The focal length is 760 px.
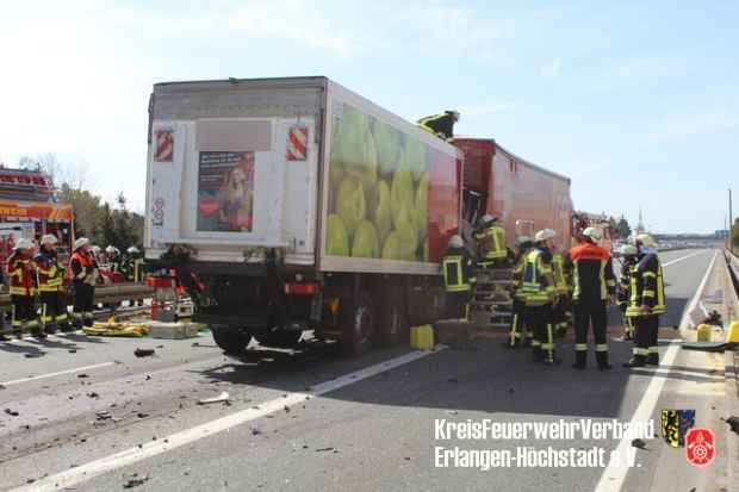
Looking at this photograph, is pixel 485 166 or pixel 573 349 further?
pixel 485 166

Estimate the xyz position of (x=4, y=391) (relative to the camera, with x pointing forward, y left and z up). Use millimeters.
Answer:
(7699, 3707, -1476)

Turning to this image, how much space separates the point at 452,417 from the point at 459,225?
7615mm

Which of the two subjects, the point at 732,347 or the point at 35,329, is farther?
the point at 35,329

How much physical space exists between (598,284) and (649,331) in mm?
864

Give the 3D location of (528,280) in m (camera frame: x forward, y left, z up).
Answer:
(10.19, -2.14, -0.46)

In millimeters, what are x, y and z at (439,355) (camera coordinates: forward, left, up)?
(10461, -961, -1512)

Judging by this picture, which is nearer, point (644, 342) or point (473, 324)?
point (644, 342)

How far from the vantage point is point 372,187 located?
999 cm

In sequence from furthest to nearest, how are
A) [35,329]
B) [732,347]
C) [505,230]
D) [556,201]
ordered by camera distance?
[556,201] > [505,230] > [35,329] > [732,347]

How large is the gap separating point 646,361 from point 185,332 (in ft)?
23.2

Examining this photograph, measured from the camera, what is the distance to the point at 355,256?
9.59 m

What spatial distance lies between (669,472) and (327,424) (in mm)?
2655

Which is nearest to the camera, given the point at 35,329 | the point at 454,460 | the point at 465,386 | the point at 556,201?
the point at 454,460

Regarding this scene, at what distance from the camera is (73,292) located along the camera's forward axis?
1414 cm

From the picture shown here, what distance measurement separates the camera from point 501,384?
27.4ft

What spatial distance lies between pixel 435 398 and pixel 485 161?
8.08 meters

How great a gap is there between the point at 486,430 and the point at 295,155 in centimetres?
399

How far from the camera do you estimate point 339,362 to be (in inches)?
381

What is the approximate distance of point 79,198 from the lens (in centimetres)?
6128

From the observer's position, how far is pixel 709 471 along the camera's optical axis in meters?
5.24

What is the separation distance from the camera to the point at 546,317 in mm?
10055

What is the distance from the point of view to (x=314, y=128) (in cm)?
861
